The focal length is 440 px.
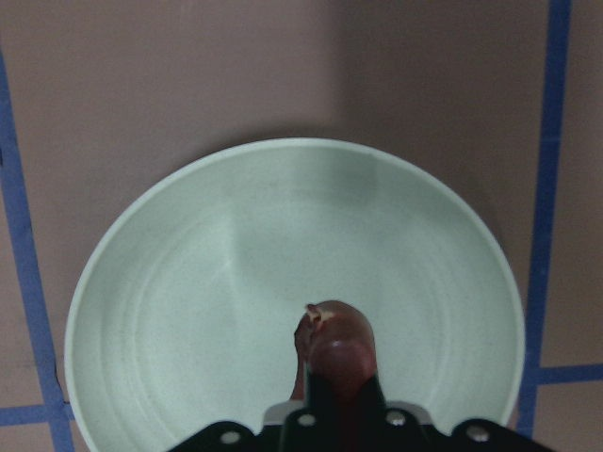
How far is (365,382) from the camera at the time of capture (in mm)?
137

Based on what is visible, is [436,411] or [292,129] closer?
[292,129]

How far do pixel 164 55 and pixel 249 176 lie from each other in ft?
0.207

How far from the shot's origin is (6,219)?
0.195 meters

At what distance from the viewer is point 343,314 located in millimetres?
161

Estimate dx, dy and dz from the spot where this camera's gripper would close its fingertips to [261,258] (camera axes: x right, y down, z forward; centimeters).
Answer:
(-3.2, -4.3, 4.1)

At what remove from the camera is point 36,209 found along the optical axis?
0.195m

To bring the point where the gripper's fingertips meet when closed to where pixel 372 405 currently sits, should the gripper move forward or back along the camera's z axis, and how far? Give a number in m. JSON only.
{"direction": "back", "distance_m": 0.037}

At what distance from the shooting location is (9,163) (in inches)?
7.50

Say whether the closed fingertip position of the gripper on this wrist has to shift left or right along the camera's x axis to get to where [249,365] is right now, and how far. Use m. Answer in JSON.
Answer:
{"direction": "left", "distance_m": 0.039}

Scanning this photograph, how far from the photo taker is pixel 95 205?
19.6cm

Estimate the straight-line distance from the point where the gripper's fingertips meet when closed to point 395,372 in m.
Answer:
0.069

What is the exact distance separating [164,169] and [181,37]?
0.056 meters

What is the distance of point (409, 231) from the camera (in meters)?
0.200

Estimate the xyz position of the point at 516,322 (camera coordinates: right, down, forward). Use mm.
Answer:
(92, 43, 191)

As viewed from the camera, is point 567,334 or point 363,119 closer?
point 363,119

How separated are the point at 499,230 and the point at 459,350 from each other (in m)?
0.062

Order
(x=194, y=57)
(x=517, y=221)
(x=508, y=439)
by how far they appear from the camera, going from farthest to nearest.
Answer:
(x=517, y=221) > (x=194, y=57) > (x=508, y=439)

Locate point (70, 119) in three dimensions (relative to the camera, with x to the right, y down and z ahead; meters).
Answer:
(-0.102, -0.046, 0.188)

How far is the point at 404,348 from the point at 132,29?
19.1 centimetres

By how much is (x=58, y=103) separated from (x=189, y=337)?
4.70 inches

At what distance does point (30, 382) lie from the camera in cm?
21.2

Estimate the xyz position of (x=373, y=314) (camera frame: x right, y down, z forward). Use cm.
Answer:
(3.3, 4.4, 21.1)

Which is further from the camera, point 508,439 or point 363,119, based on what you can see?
point 363,119

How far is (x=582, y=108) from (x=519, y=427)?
166mm

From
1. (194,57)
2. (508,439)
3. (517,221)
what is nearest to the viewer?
(508,439)

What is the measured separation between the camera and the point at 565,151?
0.667ft
